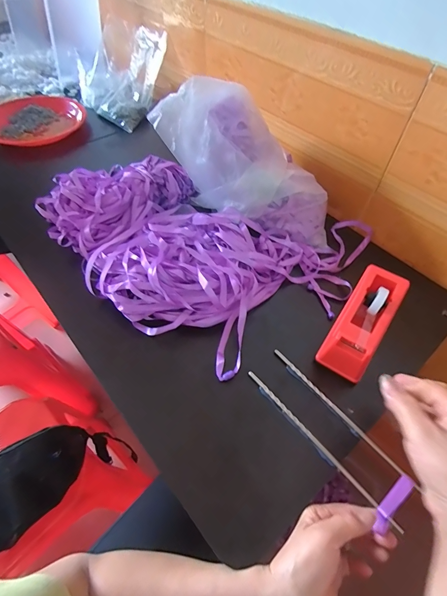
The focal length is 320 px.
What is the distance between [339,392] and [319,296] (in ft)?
0.492

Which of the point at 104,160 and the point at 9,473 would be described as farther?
the point at 104,160

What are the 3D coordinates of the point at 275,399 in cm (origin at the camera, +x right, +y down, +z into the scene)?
(6.5, 12.6, 39.1)

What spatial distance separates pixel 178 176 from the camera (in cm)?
60.9

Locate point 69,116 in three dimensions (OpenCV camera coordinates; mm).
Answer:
(-392, -462, 826)

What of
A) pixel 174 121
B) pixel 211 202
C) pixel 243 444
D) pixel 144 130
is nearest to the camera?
pixel 243 444

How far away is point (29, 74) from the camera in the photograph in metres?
0.986

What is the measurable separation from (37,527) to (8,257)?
0.839 metres

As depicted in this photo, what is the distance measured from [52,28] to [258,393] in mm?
1032

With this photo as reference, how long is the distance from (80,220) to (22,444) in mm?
402

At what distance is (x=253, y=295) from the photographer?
1.547ft

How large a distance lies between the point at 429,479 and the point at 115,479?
0.660 metres

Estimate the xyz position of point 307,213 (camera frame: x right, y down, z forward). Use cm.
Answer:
(14.0, -14.0, 53.2)

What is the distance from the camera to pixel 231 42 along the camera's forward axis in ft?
2.091

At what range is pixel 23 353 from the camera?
84.8 centimetres

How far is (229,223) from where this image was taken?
0.519m

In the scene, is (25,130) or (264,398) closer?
(264,398)

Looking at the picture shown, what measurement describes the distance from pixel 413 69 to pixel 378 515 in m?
0.546

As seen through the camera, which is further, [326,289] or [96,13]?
[96,13]

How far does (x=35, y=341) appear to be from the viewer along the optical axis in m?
1.184

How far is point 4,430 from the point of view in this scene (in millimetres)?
656

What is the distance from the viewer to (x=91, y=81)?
0.862 metres

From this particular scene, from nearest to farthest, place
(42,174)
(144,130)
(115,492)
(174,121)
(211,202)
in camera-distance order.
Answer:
(174,121)
(211,202)
(115,492)
(42,174)
(144,130)
